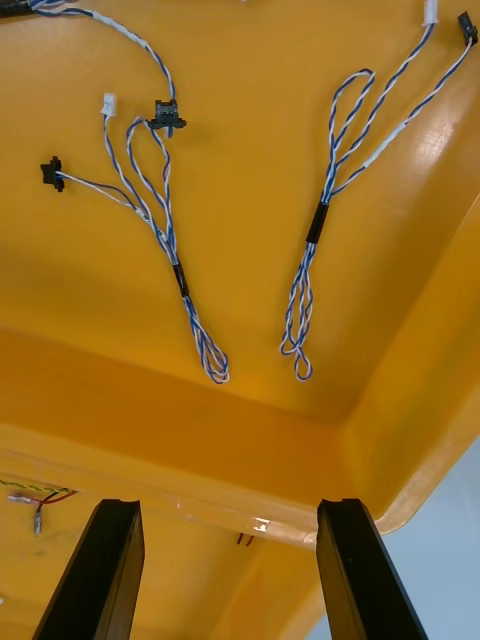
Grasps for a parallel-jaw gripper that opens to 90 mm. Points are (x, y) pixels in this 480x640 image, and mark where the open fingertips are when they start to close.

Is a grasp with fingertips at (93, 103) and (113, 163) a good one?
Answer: No

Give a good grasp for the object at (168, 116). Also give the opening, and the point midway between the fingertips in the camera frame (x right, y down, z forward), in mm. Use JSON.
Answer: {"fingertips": [[167, 74], [171, 155]], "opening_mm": 32, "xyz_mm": [-27, -89, 172]}

